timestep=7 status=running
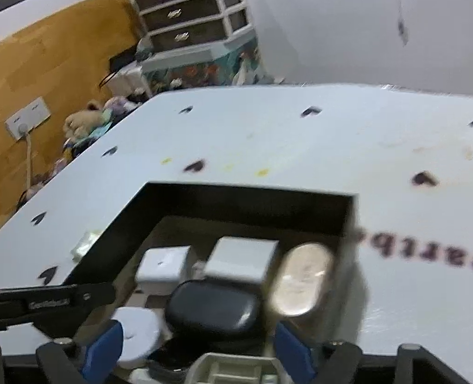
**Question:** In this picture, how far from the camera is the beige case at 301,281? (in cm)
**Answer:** 22.6

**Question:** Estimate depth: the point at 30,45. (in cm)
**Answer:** 101.7

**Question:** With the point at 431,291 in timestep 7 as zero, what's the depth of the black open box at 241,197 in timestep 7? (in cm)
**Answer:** 5.9

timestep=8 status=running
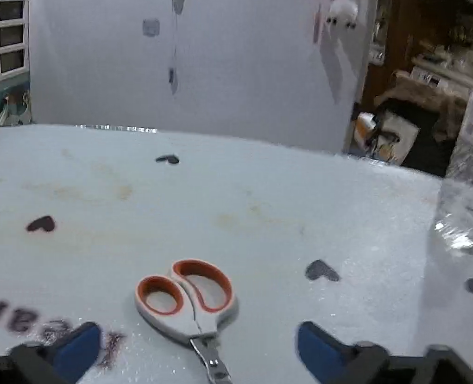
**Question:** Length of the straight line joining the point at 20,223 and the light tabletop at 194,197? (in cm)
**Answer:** 16.4

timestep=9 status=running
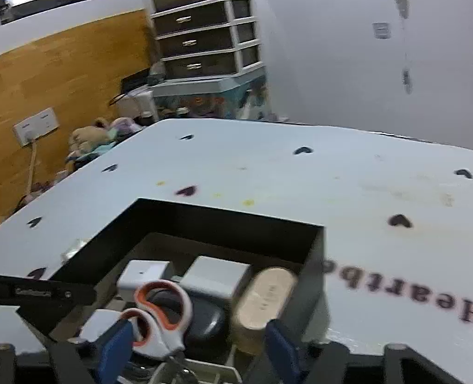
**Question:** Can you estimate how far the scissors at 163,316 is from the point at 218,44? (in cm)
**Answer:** 107.7

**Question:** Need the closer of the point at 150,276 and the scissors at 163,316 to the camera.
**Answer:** scissors at 163,316

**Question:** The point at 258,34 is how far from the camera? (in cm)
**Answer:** 124.5

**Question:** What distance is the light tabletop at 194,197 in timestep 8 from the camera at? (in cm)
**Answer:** 32.6

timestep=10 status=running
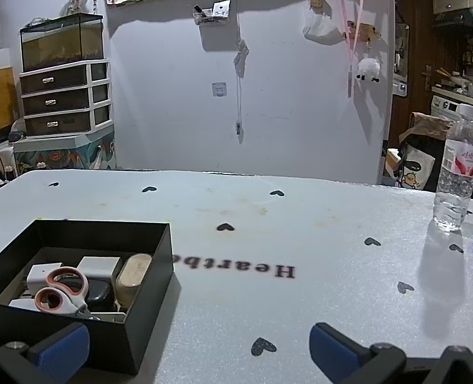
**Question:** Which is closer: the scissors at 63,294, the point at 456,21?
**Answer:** scissors at 63,294

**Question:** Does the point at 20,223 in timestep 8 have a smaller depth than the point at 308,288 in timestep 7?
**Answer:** Nope.

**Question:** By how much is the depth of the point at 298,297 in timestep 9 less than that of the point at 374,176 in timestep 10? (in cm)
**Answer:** 114.7

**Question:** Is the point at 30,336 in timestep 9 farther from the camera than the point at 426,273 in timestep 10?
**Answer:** Nope.

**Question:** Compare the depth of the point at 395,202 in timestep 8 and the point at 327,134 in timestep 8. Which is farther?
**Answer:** point at 327,134 in timestep 8

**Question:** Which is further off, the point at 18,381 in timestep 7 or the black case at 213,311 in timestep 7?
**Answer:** black case at 213,311 in timestep 7

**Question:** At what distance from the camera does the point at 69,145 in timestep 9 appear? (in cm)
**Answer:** 122.3

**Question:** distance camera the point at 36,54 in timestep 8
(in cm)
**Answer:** 102.9

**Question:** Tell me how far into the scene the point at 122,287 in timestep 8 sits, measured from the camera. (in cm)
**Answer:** 21.3

